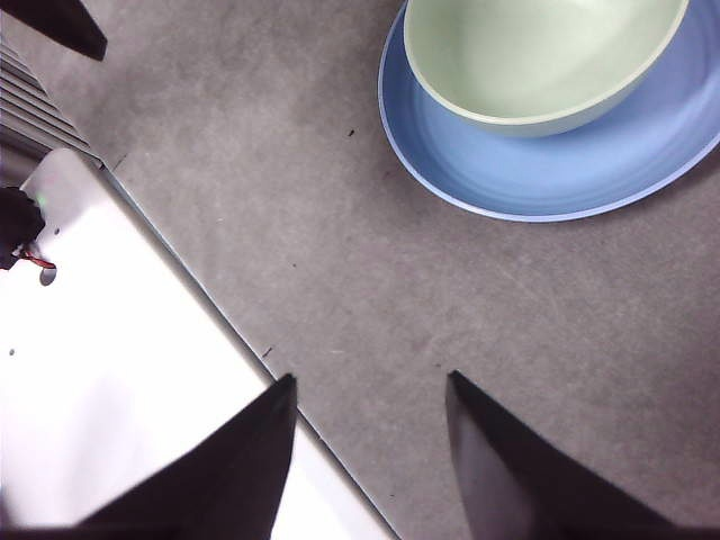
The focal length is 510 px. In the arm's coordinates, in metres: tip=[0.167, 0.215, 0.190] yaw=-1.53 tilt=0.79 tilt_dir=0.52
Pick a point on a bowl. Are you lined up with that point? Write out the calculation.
Bowl: at (525, 68)
Going straight down, the gripper lands at: (499, 415)
Error right in the image ≈ 0.030 m
Error up in the image ≈ 0.201 m
Image right, in the arm's axes = (cos(yaw), sin(yaw)) = (cos(-1.53), sin(-1.53)) = (0.041, -0.999)
Image up, in the arm's axes = (-sin(yaw), cos(yaw)) = (0.999, 0.041)
Move = error right * image right + error up * image up = 0.030 * (0.041, -0.999) + 0.201 * (0.999, 0.041) = (0.202, -0.022) m
Goal = tip + move = (0.167, 0.215) + (0.202, -0.022) = (0.369, 0.193) m
Length of the move = sqrt(0.202^2 + (-0.022)^2) = 0.203 m
Lined up (within 0.02 m)? 0.203 >= 0.02, so no
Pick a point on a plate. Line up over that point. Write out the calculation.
Plate: at (599, 168)
Going straight down, the gripper lands at: (499, 415)
Error right in the image ≈ 0.062 m
Error up in the image ≈ 0.127 m
Image right, in the arm's axes = (cos(yaw), sin(yaw)) = (cos(-1.53), sin(-1.53)) = (0.041, -0.999)
Image up, in the arm's axes = (-sin(yaw), cos(yaw)) = (0.999, 0.041)
Move = error right * image right + error up * image up = 0.062 * (0.041, -0.999) + 0.127 * (0.999, 0.041) = (0.129, -0.057) m
Goal = tip + move = (0.167, 0.215) + (0.129, -0.057) = (0.296, 0.158) m
Length of the move = sqrt(0.129^2 + (-0.057)^2) = 0.141 m
Already lined up (within 0.02 m)? 0.141 >= 0.02, so no
